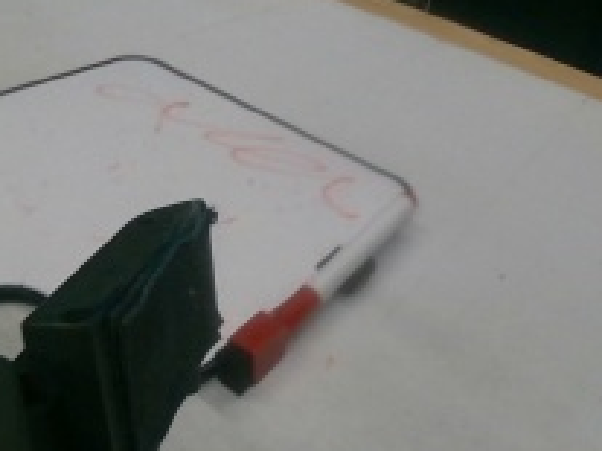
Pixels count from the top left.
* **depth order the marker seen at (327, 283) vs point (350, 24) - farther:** point (350, 24)
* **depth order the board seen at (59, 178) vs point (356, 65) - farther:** point (356, 65)
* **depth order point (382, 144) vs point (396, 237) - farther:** point (382, 144)
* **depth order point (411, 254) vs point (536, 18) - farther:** point (536, 18)
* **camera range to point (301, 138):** 33 centimetres
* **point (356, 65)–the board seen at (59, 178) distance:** 22 centimetres
